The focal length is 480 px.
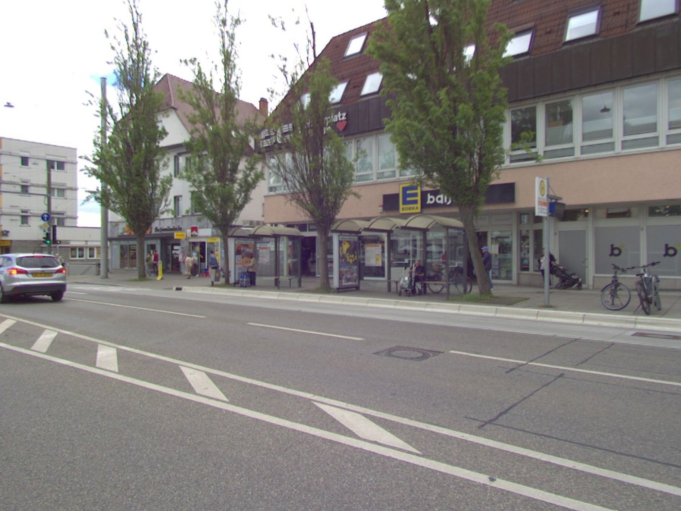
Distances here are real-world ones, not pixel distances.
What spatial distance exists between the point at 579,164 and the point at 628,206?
7.53 ft

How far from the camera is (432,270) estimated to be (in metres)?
17.9

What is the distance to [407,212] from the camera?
72.3ft

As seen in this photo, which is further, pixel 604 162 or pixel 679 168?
pixel 604 162

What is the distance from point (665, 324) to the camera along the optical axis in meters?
10.7

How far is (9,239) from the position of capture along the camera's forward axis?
53262mm

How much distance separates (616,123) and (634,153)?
4.20 ft

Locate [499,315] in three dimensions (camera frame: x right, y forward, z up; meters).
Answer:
(4.01, 12.76, -1.49)

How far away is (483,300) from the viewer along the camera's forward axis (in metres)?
15.2

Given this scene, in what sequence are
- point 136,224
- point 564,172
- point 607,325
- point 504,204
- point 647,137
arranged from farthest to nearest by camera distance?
point 136,224 → point 504,204 → point 564,172 → point 647,137 → point 607,325

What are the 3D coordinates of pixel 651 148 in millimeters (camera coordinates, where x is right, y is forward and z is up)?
(10286, 16912, 3467)

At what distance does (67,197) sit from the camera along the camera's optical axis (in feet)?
191

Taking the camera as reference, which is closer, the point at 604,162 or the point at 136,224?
the point at 604,162

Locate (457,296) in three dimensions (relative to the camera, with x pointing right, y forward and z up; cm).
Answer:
(402, 1718, -135)

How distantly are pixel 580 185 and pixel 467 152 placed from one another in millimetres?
6091

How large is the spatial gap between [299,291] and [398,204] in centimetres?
606

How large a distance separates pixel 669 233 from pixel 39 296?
2054 cm

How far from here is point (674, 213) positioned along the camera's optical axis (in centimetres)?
1755

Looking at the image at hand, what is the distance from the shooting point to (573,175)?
1820cm

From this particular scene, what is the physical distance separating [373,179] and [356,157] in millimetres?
1650

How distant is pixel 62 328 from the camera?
356 inches

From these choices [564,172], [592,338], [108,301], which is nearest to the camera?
[592,338]

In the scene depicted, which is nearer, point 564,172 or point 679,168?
point 679,168
